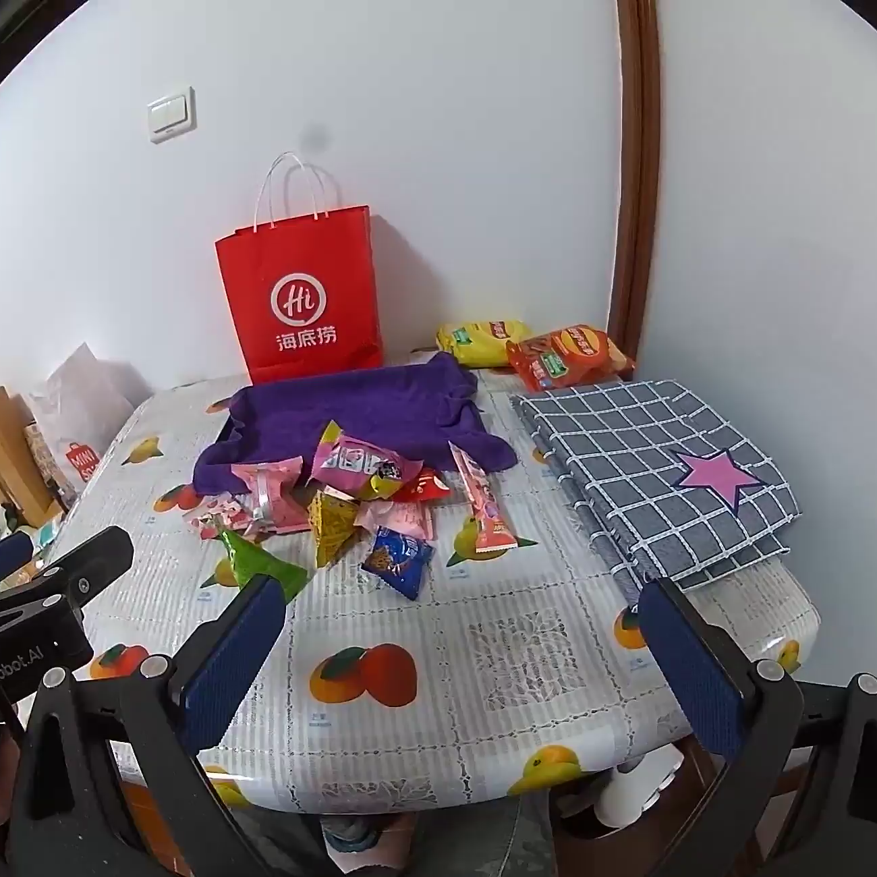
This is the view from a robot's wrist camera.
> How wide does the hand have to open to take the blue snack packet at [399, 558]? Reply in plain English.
It measures about 4.7 cm.
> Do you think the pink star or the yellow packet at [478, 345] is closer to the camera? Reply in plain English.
Pretty sure it's the pink star.
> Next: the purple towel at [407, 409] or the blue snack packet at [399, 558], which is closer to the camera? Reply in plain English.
The closer one is the blue snack packet.
